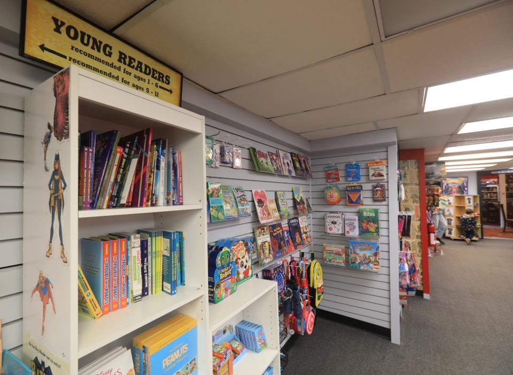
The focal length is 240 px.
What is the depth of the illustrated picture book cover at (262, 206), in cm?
244.9
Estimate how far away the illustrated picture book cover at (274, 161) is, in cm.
275.6
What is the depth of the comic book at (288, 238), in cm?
289.3
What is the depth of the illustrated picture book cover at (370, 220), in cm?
320.3
